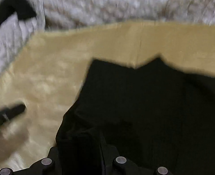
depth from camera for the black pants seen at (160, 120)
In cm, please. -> I'd estimate 15.1 cm.
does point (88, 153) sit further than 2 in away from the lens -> Yep
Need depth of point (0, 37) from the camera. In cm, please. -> 35.5 cm from the camera.
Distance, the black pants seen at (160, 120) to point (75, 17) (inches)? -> The distance is about 18.2 in.
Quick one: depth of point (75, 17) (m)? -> The camera is 0.457 m from point (75, 17).
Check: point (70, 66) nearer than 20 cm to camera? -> Nope
